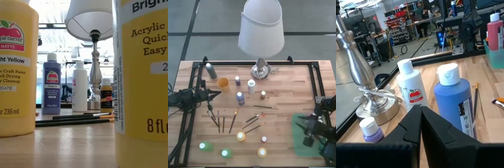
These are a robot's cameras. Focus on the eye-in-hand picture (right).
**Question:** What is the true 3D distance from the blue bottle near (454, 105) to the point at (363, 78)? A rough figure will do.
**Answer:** approx. 27 cm

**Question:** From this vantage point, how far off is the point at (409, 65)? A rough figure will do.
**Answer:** approx. 29 cm

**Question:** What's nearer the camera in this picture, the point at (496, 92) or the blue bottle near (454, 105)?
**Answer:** the blue bottle near (454, 105)

